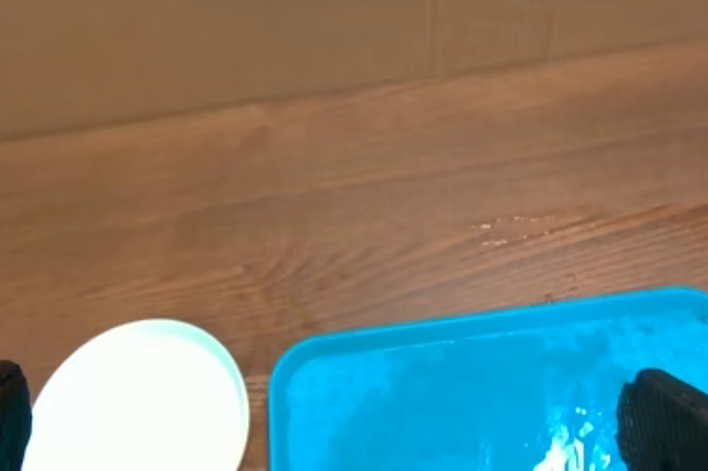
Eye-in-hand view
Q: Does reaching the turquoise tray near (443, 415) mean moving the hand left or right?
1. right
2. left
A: 1.
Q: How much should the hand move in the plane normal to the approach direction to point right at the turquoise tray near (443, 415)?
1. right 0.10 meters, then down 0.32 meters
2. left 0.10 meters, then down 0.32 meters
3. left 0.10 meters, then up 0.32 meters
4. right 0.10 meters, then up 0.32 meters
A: 1.
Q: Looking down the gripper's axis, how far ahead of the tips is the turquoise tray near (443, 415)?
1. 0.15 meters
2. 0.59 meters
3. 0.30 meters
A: 3.
